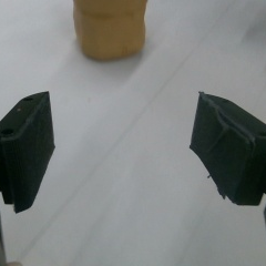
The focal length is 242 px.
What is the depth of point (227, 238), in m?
0.180
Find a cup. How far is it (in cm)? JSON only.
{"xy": [110, 28], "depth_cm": 24.2}
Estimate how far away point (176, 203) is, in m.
0.193
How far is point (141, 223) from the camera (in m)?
0.183
